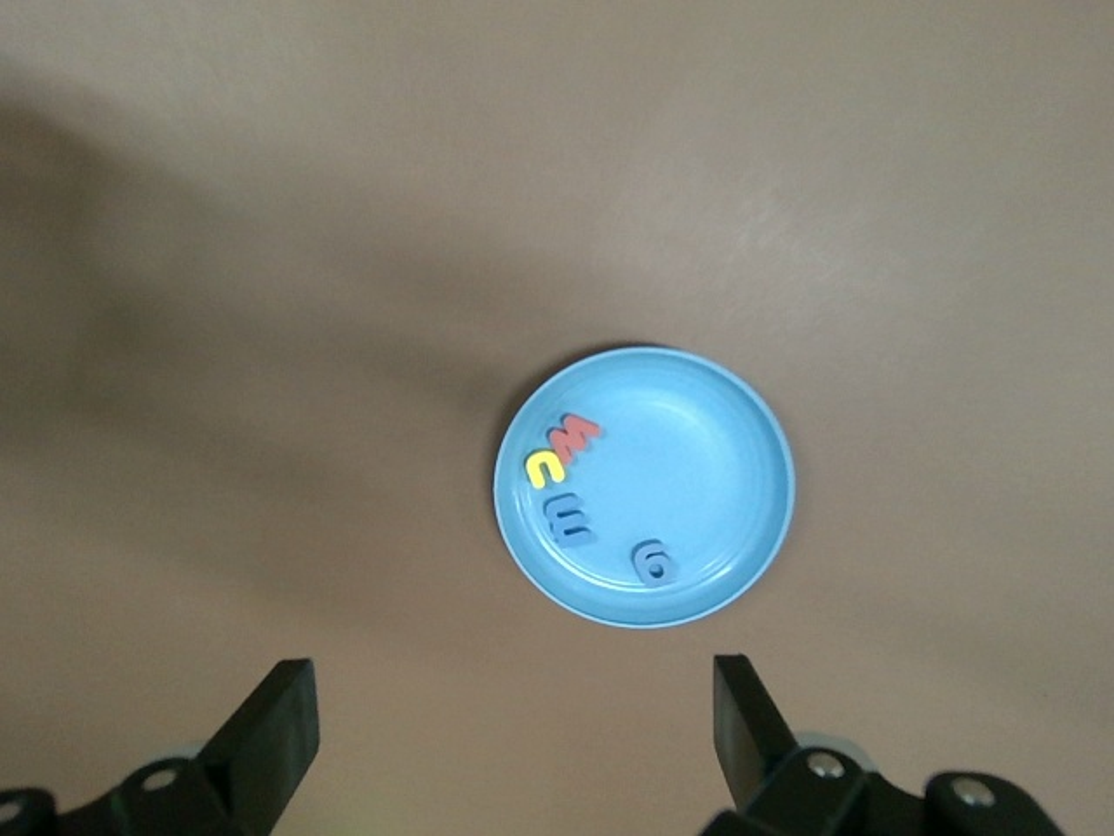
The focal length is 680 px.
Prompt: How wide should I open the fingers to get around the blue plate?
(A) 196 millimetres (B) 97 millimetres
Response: A

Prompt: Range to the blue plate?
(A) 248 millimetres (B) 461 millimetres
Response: B

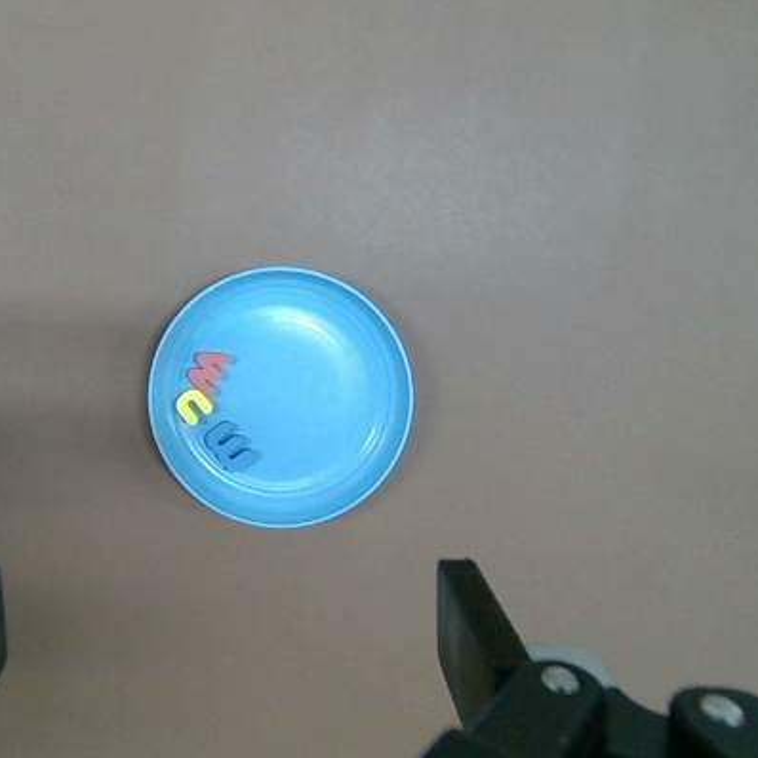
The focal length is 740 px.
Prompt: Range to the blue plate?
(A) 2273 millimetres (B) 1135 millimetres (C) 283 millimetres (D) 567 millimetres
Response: D

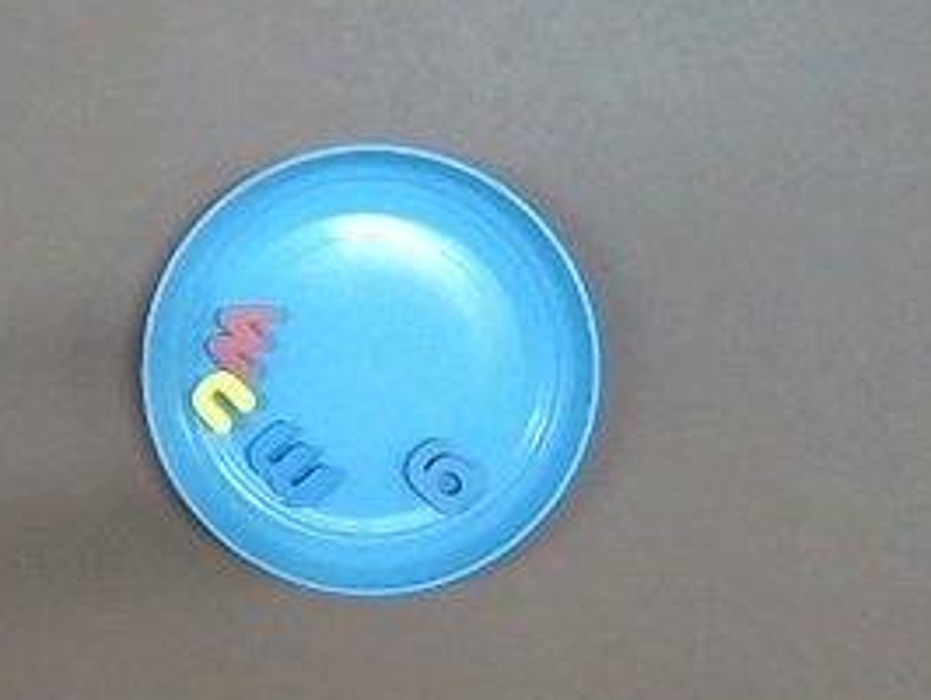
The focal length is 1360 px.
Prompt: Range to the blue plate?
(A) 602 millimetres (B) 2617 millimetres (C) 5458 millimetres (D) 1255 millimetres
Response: A

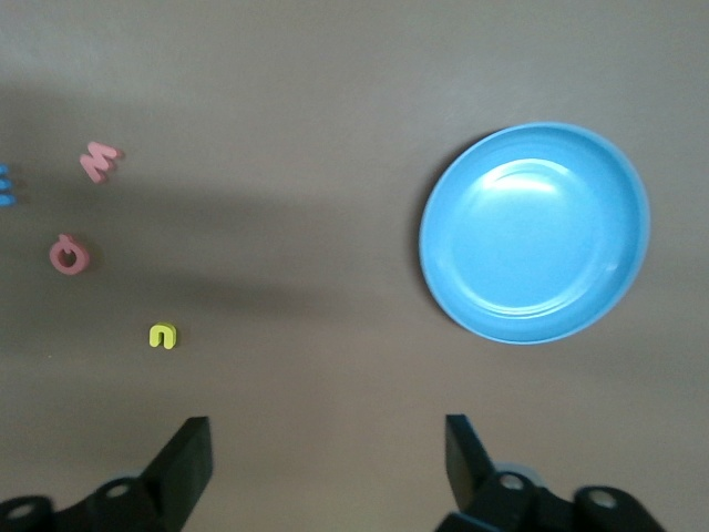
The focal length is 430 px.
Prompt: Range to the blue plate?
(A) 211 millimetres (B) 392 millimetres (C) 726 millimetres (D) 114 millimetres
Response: B

